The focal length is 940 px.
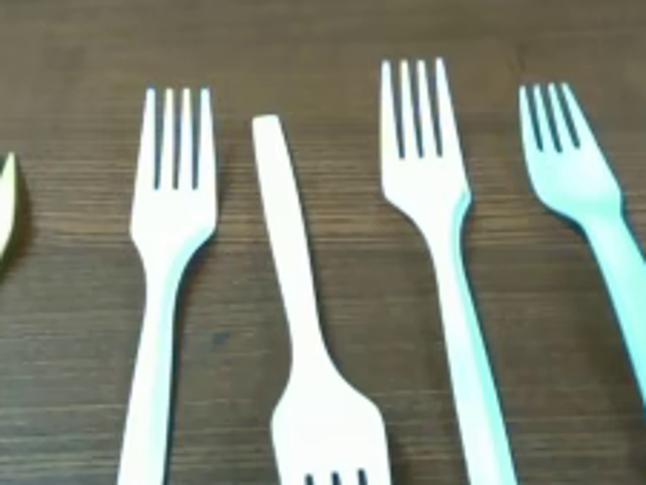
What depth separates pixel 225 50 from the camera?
1.150 feet

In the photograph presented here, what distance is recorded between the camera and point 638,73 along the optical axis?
1.131 ft

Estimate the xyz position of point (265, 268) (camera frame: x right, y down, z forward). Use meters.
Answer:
(-0.018, 0.007, 0.283)

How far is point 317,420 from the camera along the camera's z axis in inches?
9.51

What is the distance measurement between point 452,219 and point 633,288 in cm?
5.5

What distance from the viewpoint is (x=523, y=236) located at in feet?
0.96

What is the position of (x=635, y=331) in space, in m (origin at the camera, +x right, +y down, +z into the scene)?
(0.084, 0.024, 0.266)

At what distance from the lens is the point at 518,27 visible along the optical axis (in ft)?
1.19

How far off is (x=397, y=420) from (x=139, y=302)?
8.2 centimetres

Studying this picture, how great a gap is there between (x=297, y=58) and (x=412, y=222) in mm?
89

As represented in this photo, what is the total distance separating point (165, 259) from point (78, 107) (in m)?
0.08

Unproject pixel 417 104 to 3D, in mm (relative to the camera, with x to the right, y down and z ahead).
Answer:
(33, -49, 330)

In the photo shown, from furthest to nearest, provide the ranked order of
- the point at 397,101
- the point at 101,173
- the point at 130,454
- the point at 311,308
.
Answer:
the point at 397,101
the point at 101,173
the point at 311,308
the point at 130,454

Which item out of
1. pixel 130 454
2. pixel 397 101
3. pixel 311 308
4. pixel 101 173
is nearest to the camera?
pixel 130 454

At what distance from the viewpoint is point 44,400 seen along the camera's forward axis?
25.2 cm

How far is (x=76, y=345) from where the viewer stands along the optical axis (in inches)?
10.37

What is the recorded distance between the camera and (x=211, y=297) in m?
0.28

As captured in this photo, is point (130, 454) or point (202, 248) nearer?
point (130, 454)

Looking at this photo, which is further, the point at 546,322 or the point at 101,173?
the point at 101,173

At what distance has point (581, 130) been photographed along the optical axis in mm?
320

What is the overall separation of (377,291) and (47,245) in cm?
10.3

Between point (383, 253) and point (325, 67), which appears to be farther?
point (325, 67)

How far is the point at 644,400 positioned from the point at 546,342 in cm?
2.8
